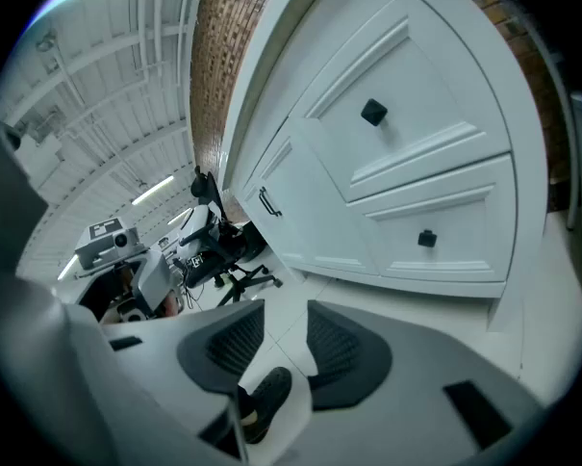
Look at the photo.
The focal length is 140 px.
Which has the larger distance to the camera, point (396, 266) or point (311, 233)?
A: point (396, 266) B: point (311, 233)
B

Not the pixel distance, the real one: how far is point (337, 287) from point (369, 152)?
A: 22.5 inches B: 13.0 inches C: 7.5 inches D: 38.8 inches
A

What distance is point (369, 152) from the camera at?
A: 7.7 inches B: 13.4 inches C: 23.3 inches
A

What depth would a depth sensor at the camera report for point (399, 218)?
A: 8.9 inches B: 36.1 inches C: 14.2 inches D: 22.6 inches
A

is point (337, 287) closer than 30 inches to the camera
A: No B: Yes
B

What's the depth to point (341, 108)?
A: 3.2 inches B: 6.9 inches C: 14.8 inches D: 1.5 inches
B

